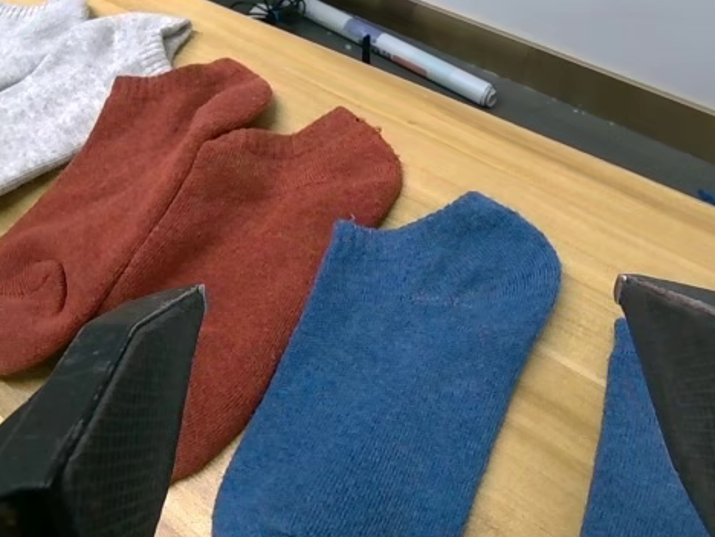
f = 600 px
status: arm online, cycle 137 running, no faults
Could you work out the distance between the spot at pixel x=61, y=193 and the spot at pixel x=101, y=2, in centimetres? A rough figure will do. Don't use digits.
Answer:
seventeen centimetres
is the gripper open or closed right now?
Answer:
open
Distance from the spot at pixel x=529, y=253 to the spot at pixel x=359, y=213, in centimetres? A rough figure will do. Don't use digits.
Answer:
seven centimetres
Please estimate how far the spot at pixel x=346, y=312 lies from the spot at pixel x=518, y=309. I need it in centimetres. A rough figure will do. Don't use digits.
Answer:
seven centimetres
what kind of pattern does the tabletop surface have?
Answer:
light wood grain
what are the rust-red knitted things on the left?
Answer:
They're a pair of low-cut ankle socks.
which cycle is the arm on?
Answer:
cycle 137
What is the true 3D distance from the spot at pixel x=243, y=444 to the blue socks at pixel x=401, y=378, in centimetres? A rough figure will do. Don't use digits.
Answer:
six centimetres
